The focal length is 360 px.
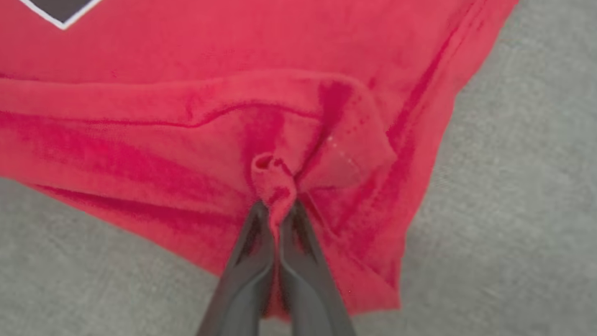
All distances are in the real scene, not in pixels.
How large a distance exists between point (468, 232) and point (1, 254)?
179mm

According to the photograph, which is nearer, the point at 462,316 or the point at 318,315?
the point at 318,315

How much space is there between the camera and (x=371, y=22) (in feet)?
0.45

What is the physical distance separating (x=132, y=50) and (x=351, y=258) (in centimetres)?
11.1

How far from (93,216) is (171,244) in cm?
3.5

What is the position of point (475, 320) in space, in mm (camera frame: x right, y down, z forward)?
(62, 53, 131)

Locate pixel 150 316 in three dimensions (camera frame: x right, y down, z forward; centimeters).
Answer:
(-5.4, 5.4, 12.9)

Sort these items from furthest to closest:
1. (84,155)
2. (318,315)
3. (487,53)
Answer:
(487,53) → (84,155) → (318,315)

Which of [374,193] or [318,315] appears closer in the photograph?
[318,315]

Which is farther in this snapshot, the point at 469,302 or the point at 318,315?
the point at 469,302

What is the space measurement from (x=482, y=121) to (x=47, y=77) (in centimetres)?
16.9

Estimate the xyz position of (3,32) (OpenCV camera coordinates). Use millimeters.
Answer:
(-120, -55, 130)

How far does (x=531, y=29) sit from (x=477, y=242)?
0.311ft

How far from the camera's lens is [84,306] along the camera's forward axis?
129 mm

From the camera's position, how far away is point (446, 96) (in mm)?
131

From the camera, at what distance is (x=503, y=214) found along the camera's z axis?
0.452ft

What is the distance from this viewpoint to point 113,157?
116 millimetres

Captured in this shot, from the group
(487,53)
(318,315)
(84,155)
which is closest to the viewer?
(318,315)

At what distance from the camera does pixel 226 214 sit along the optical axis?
0.395 feet

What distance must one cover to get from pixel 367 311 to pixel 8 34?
172mm

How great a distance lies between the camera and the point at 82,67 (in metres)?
0.13

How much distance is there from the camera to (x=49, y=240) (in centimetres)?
13.1

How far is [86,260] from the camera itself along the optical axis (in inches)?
5.13
